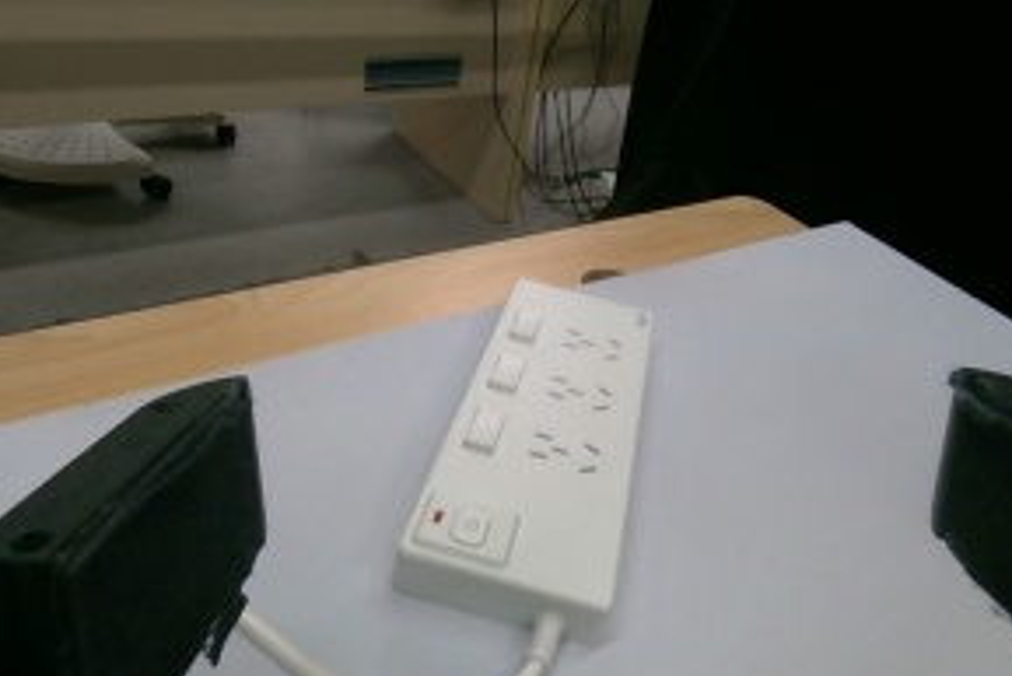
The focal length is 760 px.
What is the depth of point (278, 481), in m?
0.339
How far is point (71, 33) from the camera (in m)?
1.166
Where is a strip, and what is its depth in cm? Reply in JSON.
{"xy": [537, 450], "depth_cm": 34.5}
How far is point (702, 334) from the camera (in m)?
0.490
